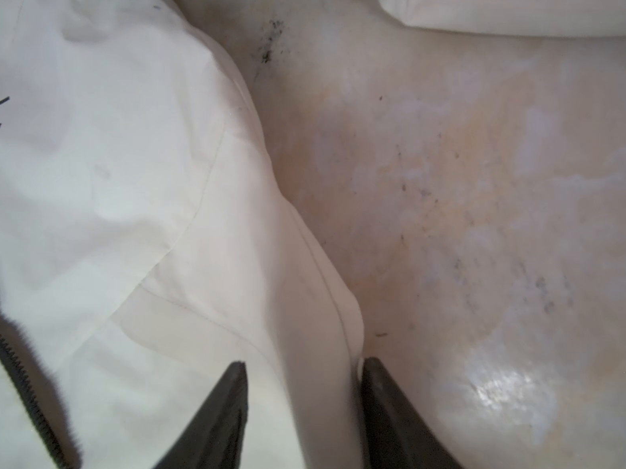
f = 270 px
Seen from the camera, of pixel 438,346 and pixel 122,276 the further one is pixel 122,276.
Seen from the camera, of pixel 407,301 and pixel 147,379 the further one is pixel 147,379.
Seen from the camera, of pixel 371,74 and pixel 185,394 the further one is pixel 185,394.
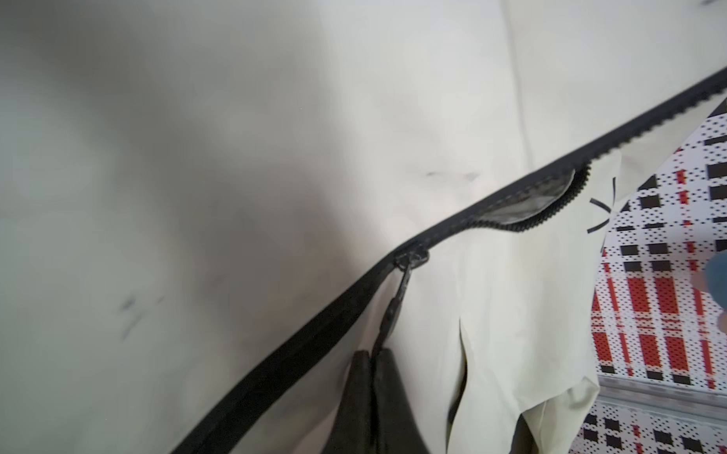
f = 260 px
Seen from the camera, of pixel 518,333 and pixel 660,379 the further one is pixel 660,379.
Seen from the camera, of pixel 648,224 and pixel 612,410 the further one is pixel 612,410.
Seen from the camera, of pixel 600,380 and pixel 342,404 the further one is pixel 600,380.
